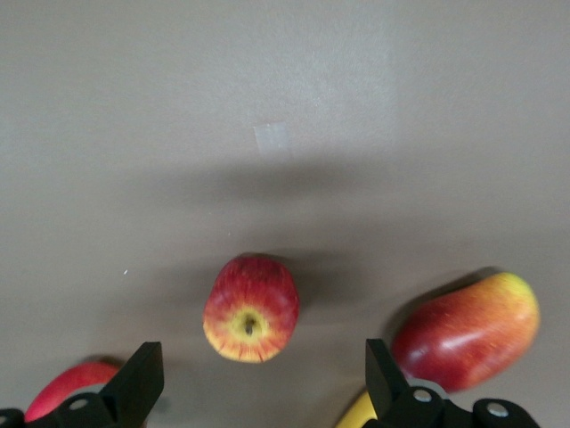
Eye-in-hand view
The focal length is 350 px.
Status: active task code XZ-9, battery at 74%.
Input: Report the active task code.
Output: The active task code is XZ-9.
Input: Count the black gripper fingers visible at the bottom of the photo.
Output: There are two black gripper fingers.
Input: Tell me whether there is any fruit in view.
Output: Yes, there is.
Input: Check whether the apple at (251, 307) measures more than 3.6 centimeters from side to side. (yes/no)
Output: yes
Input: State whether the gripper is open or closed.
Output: The gripper is open.
